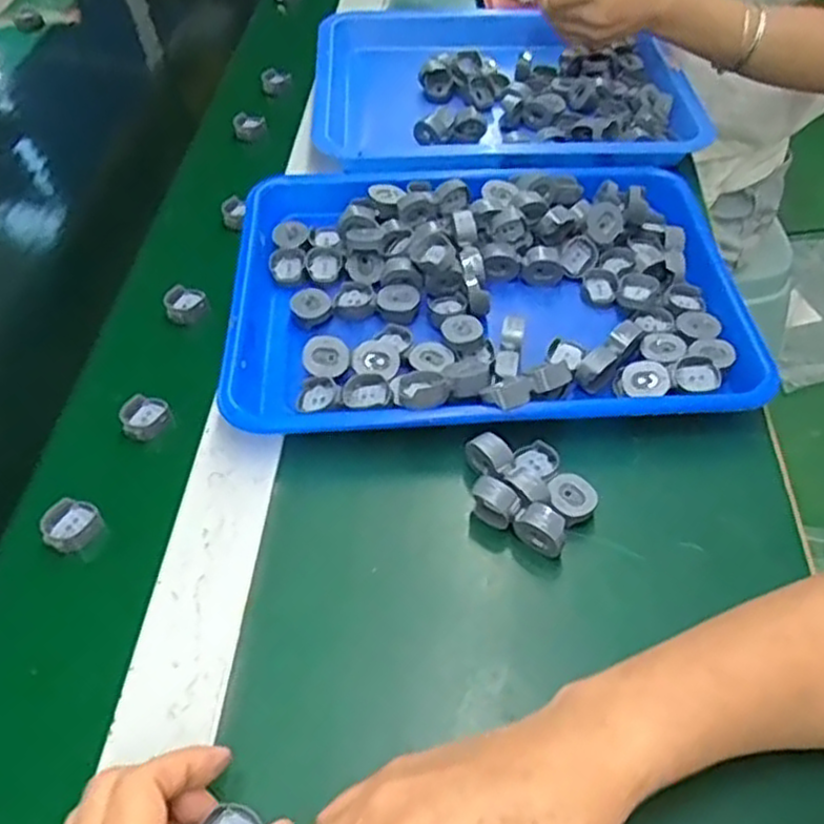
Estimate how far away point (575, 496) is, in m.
0.427
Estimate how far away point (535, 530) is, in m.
0.407
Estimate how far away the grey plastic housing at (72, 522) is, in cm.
43.0
